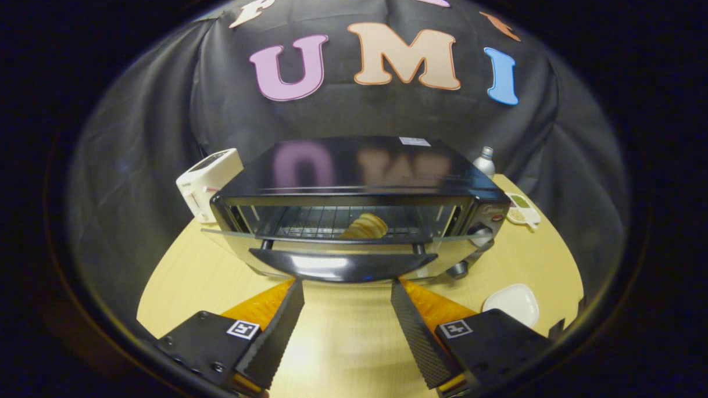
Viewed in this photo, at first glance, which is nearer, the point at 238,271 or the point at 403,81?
the point at 238,271

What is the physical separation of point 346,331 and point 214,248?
36.5 cm

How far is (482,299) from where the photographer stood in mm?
223

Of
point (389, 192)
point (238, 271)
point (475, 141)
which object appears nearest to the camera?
point (389, 192)

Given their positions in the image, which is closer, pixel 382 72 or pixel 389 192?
pixel 389 192

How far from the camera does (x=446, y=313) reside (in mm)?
79

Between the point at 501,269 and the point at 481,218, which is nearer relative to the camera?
the point at 481,218

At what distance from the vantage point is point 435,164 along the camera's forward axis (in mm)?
219

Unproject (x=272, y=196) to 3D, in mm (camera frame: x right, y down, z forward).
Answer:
(-77, -3, 171)

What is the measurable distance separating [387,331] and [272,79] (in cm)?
82.2

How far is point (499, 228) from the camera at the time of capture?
0.572 ft

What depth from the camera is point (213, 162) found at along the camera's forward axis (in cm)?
38.4

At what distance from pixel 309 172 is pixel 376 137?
0.546 ft

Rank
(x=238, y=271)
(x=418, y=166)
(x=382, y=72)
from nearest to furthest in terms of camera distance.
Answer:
(x=418, y=166), (x=238, y=271), (x=382, y=72)

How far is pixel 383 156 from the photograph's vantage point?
24.0 cm

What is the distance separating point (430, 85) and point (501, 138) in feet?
1.217

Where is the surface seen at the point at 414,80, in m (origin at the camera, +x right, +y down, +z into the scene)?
(0.190, -0.437, 0.471)

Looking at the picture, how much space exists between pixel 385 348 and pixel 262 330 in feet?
0.726

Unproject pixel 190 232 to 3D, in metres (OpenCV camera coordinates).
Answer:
(-0.493, 0.104, 0.406)

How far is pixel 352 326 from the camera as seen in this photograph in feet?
0.709

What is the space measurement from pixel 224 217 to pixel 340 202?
0.145 m

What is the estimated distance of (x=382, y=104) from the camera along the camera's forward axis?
0.540 metres

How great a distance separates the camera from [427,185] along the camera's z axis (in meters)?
0.174
